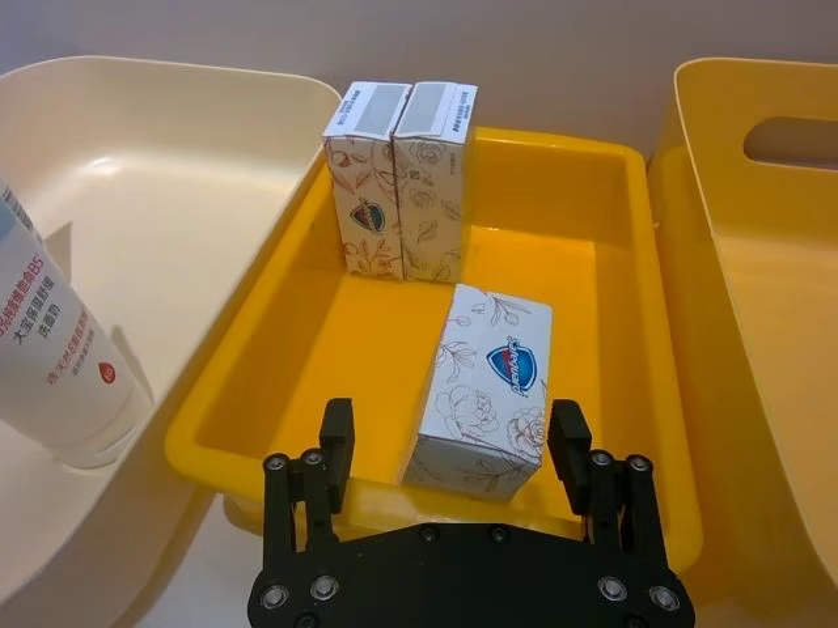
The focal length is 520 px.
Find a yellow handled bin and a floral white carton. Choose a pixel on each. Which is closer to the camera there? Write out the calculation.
Yellow handled bin: at (746, 223), depth ≈ 34.1 cm
Floral white carton: at (478, 448), depth ≈ 14.2 cm
Comparison: 14.2 < 34.1
Closer: floral white carton
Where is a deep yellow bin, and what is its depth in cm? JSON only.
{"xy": [559, 236], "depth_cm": 34.9}
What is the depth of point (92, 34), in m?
0.356
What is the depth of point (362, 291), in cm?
31.7
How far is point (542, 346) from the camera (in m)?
0.168
